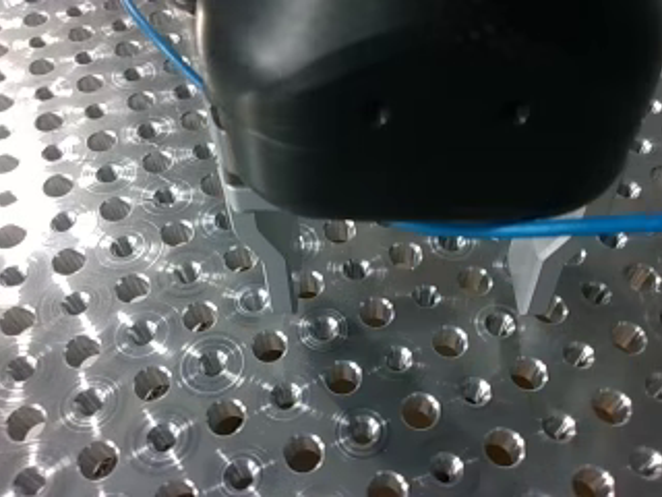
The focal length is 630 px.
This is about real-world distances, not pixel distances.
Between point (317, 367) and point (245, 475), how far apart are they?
0.030 m

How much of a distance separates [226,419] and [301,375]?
0.021 metres

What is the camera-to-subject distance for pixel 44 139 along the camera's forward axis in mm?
200

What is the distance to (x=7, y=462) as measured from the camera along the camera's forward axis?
0.464 feet

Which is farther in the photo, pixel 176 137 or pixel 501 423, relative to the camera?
pixel 176 137

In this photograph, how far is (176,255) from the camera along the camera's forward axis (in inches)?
6.82

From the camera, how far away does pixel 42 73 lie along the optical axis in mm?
219

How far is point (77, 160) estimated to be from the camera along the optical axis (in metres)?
0.195

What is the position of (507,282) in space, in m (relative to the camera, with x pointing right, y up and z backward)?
(0.047, -0.009, -0.166)

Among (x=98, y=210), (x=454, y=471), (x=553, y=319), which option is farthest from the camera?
(x=98, y=210)

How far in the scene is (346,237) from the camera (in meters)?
0.178

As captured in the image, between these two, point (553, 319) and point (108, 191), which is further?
point (108, 191)

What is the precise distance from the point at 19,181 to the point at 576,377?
16.4 cm

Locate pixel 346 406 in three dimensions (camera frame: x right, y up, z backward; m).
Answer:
(0.004, -0.037, -0.147)

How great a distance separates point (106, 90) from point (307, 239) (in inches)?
3.58

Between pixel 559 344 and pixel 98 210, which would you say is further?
pixel 98 210

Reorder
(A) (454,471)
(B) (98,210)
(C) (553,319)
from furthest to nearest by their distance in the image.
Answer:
1. (B) (98,210)
2. (C) (553,319)
3. (A) (454,471)

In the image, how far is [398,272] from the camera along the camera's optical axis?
0.169m

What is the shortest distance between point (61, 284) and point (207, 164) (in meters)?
0.054

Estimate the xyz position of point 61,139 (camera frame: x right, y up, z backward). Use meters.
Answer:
(-0.083, 0.033, -0.200)

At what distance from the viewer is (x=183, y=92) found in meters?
0.213

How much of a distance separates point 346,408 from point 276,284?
0.034 metres

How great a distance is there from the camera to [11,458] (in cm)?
14.2
